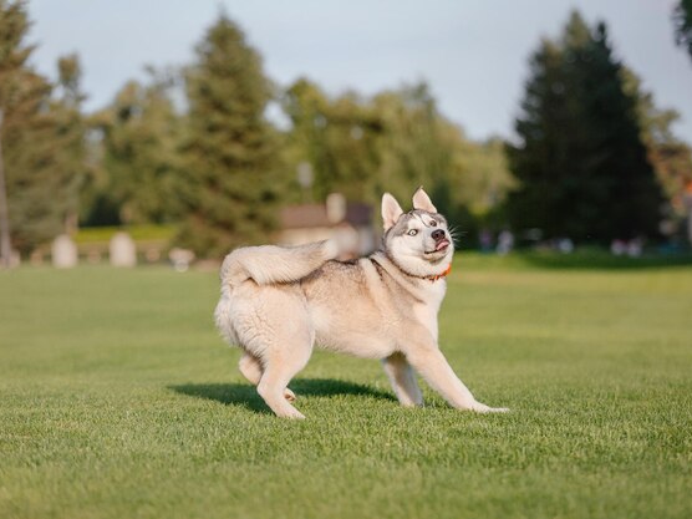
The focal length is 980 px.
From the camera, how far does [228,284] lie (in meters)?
8.13

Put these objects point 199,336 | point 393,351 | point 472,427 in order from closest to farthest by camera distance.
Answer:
point 472,427, point 393,351, point 199,336

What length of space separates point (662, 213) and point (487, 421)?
64.3 metres

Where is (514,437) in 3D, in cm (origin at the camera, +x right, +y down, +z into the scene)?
(117, 124, 682)

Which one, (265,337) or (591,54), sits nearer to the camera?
(265,337)

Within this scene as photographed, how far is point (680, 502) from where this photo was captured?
5089 millimetres

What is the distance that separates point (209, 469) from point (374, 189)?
6759 cm

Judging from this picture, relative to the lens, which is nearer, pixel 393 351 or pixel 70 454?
pixel 70 454

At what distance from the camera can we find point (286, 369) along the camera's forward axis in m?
7.94

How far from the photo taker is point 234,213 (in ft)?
215

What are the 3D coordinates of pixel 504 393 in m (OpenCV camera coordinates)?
(1.64, 1.39, 10.13)

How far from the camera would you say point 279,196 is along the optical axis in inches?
2631

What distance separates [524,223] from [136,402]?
6139cm

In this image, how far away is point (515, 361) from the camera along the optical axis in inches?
643

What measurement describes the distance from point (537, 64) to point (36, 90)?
40.7 m

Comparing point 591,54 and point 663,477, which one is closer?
point 663,477

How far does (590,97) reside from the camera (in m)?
66.7

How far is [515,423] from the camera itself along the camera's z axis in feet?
24.4

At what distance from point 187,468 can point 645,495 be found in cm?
269

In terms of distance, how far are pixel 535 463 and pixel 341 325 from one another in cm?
275

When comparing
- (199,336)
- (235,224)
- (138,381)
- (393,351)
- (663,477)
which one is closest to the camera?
(663,477)

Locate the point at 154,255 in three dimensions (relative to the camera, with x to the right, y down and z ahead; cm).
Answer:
(-1463, -29, 7540)

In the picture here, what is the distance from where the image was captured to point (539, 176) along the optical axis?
226 ft
